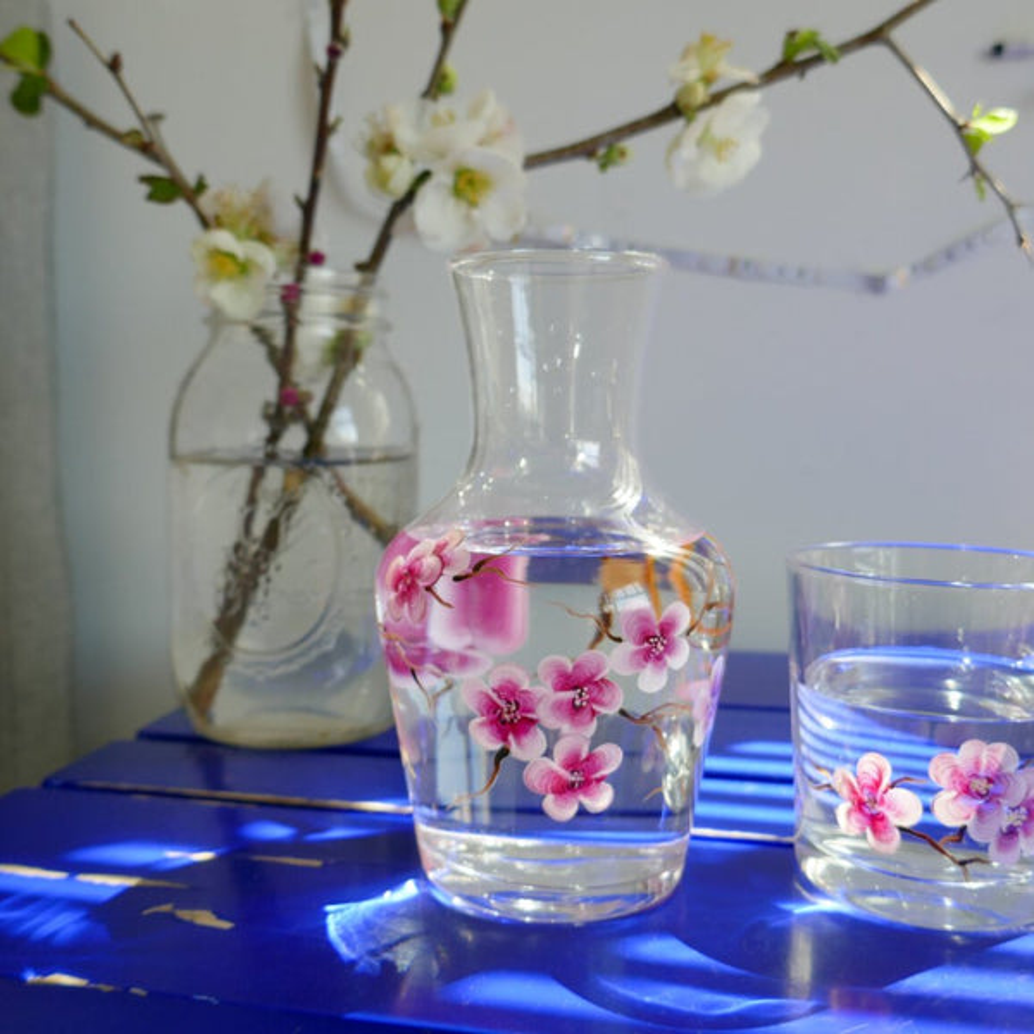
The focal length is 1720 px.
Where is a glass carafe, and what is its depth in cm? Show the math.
Location: (554, 612)
Endpoints: (554, 917), (559, 250)
Apparent size = sqrt((559 - 554)^2 + (917 - 250)^2) = 667 px
Real size: about 17.3 cm
Depth = focal length * real size / apparent size = 1720 * 17.3 / 667 = 44.6 cm
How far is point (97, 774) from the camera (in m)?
0.559
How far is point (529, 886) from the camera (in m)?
0.443
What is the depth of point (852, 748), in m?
0.447
